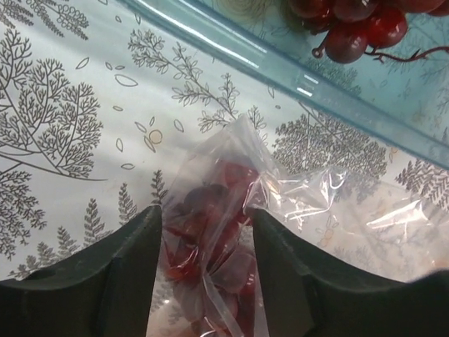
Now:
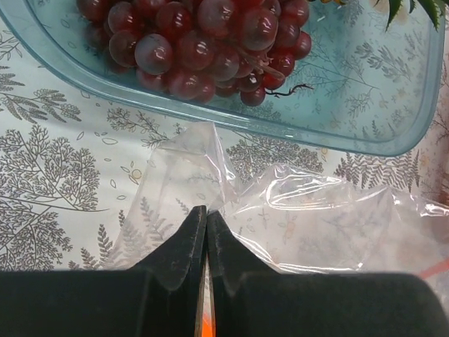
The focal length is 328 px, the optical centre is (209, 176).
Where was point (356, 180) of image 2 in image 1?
[415, 190]
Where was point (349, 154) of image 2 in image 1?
[419, 159]
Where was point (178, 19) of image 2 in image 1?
out of view
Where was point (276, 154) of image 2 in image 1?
[339, 143]
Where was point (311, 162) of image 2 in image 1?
[376, 160]
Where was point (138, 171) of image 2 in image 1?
[159, 133]
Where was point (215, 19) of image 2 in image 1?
out of view
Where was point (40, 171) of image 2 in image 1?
[11, 107]
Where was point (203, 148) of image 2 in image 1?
[253, 116]
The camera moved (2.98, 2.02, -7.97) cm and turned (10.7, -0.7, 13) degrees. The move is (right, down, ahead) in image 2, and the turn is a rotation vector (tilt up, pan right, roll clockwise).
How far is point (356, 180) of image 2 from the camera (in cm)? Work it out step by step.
Same point in image 1: (415, 190)
Lens distortion: small
Corrected for the turn = (415, 190) rotated by (-10.7, 0.7, -13) degrees = (428, 204)
Disparity in x = 428 - 356 = 72 px
Pixels from centre = 428 - 209 = 219 px
Depth = (focal length × move right - pixels from centre × move ahead) / disparity = (328 × 2.98 - 219 × (-7.97)) / 72 = (977.44 - (-1745.43)) / 72 = 2722.87 / 72 = 37.8 cm
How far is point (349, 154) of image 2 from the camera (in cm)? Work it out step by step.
Same point in image 1: (419, 159)
Lens distortion: small
Corrected for the turn = (419, 159) rotated by (-10.7, 0.7, -13) degrees = (421, 172)
Disparity in x = 421 - 349 = 72 px
Pixels from centre = 421 - 209 = 212 px
Depth = (focal length × move right - pixels from centre × move ahead) / disparity = (328 × 2.98 - 212 × (-7.97)) / 72 = (977.44 - (-1689.64)) / 72 = 2667.08 / 72 = 37.0 cm
